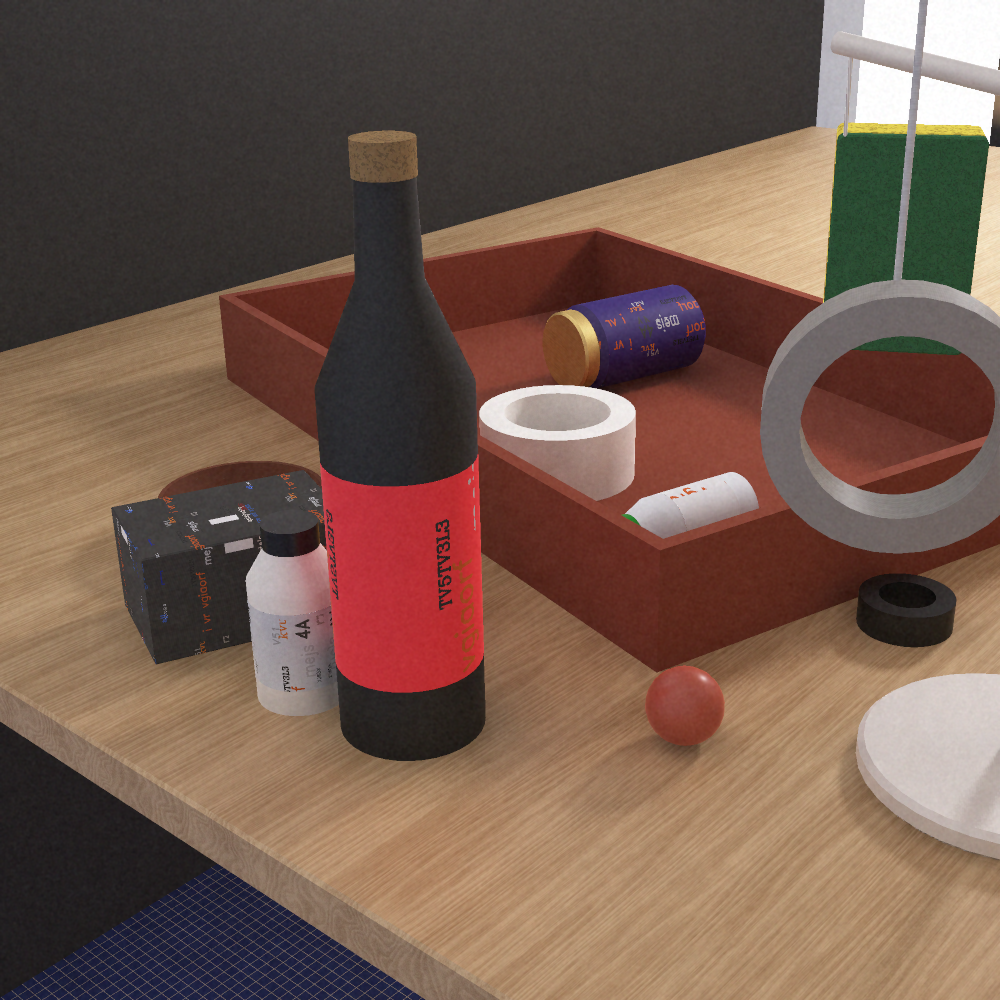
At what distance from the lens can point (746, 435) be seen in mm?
1103

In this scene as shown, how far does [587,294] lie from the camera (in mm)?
1429

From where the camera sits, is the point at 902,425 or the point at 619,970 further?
the point at 902,425

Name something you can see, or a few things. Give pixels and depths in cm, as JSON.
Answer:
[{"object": "jar", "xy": [624, 337], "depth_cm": 117.1}, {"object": "ball", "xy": [684, 705], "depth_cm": 70.6}]

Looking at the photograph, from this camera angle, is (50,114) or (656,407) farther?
(50,114)

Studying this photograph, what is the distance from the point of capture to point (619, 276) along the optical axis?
1394 millimetres

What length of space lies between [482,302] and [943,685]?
720 mm

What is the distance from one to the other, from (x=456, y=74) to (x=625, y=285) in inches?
17.93

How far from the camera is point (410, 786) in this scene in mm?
702

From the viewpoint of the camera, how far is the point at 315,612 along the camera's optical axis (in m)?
0.740

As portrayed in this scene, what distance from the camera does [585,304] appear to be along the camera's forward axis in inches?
46.55

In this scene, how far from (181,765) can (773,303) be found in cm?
69.9

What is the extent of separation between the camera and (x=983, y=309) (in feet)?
1.797

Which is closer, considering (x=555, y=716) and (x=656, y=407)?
(x=555, y=716)

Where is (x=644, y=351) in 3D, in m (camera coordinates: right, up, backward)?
(0.119, 0.122, -1.184)

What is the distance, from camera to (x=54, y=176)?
4.377 ft

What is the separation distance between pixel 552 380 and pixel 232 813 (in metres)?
0.622

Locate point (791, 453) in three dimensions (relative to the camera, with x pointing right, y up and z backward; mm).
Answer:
(116, 18, -572)
